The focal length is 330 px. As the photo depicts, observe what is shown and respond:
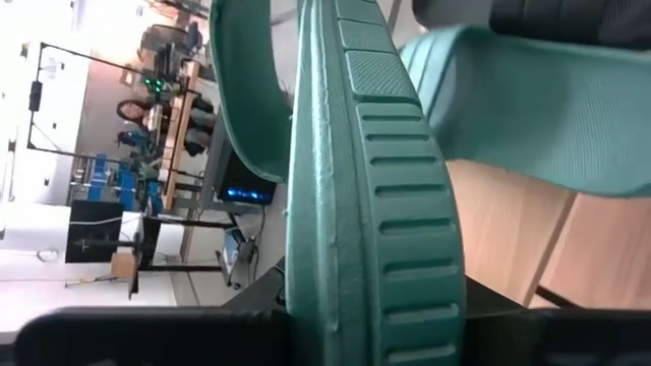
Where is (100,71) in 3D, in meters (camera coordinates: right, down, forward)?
(-2.285, -1.152, 3.273)

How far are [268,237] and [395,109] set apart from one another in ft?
9.820

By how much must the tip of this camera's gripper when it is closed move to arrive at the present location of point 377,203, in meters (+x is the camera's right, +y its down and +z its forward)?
(-0.002, -0.016, -0.053)

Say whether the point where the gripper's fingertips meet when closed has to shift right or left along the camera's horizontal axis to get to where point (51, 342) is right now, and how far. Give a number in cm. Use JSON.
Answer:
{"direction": "left", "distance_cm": 3.9}

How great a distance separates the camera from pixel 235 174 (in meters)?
2.932

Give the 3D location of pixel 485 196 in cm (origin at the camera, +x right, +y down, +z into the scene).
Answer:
(13.4, 0.9, 27.9)

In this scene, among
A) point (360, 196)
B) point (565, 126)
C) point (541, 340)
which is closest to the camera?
point (541, 340)

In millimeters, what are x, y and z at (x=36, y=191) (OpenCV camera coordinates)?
(-3122, 57, 3487)

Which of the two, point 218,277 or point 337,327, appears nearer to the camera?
point 337,327

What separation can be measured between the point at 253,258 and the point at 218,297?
86.7cm

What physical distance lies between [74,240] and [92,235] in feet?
0.432

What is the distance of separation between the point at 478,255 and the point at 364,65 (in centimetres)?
25.0

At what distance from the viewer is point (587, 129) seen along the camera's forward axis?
196mm

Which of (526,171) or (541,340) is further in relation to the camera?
(526,171)

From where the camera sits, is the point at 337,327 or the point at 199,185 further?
the point at 199,185

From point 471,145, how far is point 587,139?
0.264 ft

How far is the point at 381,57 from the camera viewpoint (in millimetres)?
75

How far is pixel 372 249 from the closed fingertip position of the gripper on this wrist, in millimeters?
57

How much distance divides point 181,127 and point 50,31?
68.53 inches

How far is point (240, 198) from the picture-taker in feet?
9.975

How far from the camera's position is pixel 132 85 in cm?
341.6

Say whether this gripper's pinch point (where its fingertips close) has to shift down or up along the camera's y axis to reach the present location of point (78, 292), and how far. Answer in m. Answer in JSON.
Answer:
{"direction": "down", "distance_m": 1.265}

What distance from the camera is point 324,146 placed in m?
0.061

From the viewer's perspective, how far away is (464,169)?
11.81 inches

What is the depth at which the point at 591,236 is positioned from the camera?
21.5 centimetres

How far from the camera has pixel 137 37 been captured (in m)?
3.337

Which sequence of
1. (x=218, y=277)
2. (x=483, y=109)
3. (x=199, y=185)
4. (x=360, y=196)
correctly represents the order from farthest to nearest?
(x=218, y=277) > (x=199, y=185) > (x=483, y=109) > (x=360, y=196)
